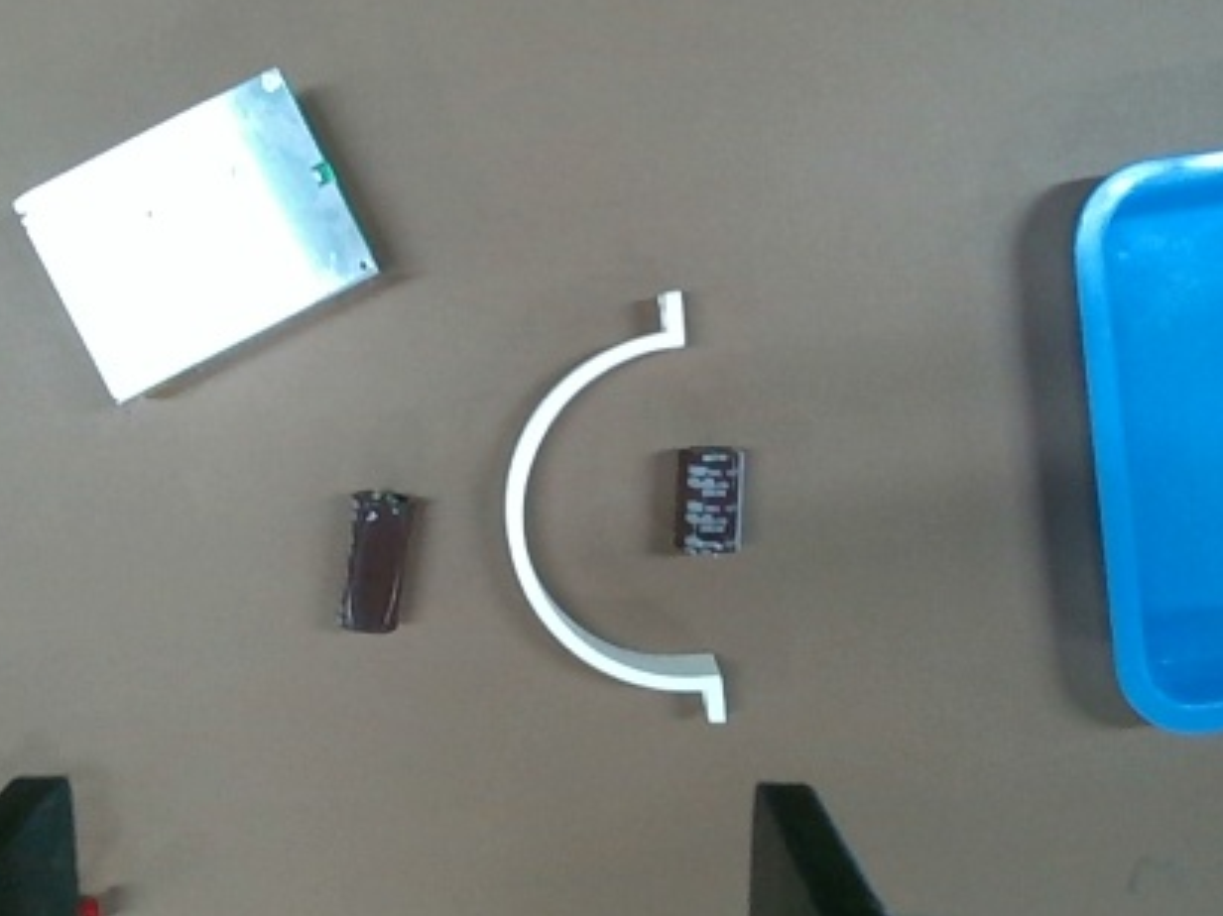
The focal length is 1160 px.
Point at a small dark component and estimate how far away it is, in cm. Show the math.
Pixel: (379, 515)
Edge pixels: (370, 632), (384, 493)
Span in pixels = √((384 − 370)² + (632 − 493)²) = 140 px
Real span ≈ 6.4 cm
Distance from the camera = focal length × real span ÷ span in pixels = 1160 × 6.4 ÷ 140 = 53.0 cm
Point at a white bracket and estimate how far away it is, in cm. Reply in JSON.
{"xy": [665, 673], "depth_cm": 53.4}
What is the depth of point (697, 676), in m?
0.531
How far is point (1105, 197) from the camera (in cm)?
50.7
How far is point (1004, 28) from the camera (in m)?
0.534
